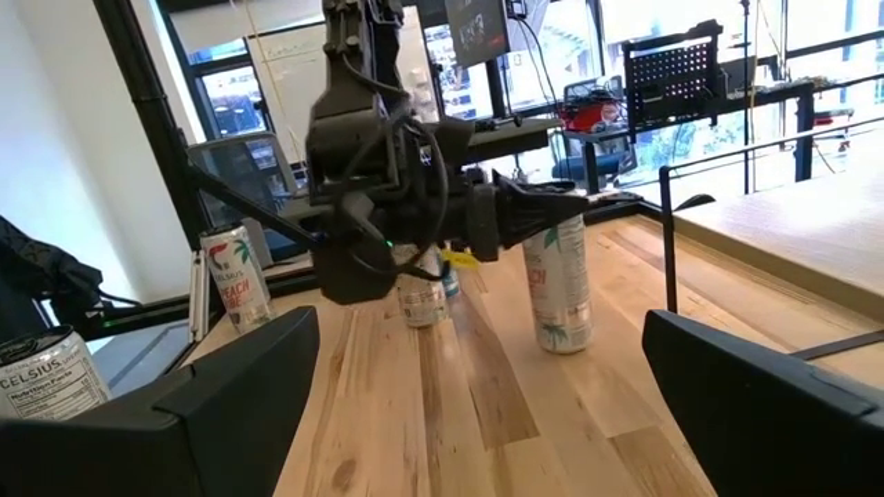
How far does the hand need to go straight ahead to be even with the can at [554, 247]?
(A) 27.7 cm
(B) 50.8 cm
(C) 15.1 cm
=> A
What lateral offset do the fingertips have to make up to be aligned with the can at [554, 247]?
(A) 8.1 cm to the left
(B) 8.1 cm to the right
=> B
